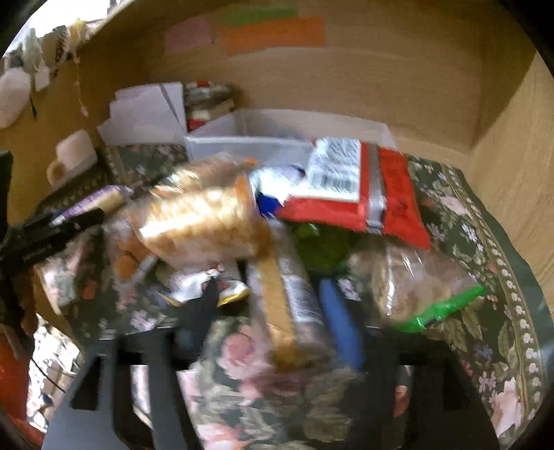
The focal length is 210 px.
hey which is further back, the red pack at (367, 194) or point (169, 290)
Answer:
My answer is point (169, 290).
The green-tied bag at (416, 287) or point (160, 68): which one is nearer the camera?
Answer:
The green-tied bag at (416, 287) is closer.
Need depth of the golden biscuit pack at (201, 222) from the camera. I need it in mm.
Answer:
Somewhere near 118 millimeters.
